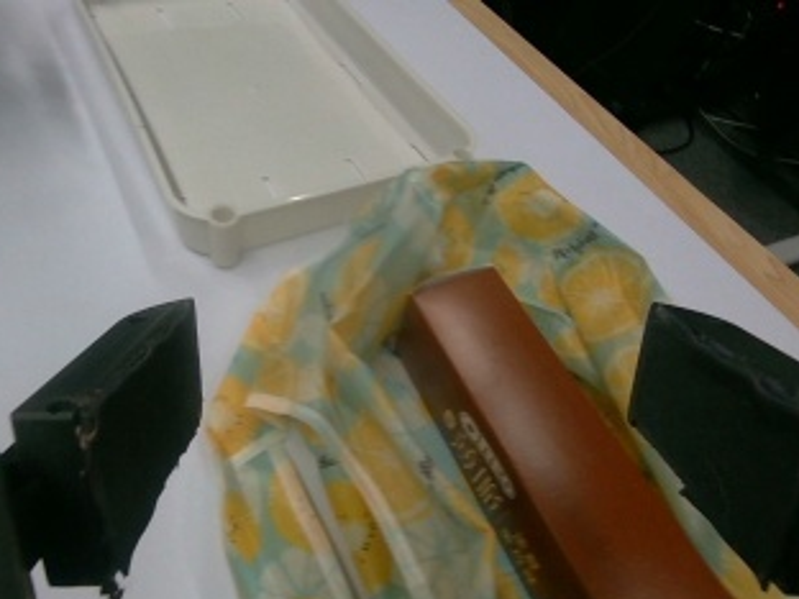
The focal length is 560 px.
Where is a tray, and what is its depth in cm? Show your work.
Pixel: (282, 113)
Edge pixels: (145, 140), (378, 39)
Size in pixels = sqrt((378 - 145)**2 + (140 - 39)**2) = 254 px
True size ~ 19.6 cm
Depth = focal length * true size / size in pixels = 560 * 19.6 / 254 = 43.2 cm
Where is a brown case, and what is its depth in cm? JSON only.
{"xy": [603, 556], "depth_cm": 20.2}
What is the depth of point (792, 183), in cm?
165.4
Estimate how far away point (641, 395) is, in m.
0.09
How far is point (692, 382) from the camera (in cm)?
8.1
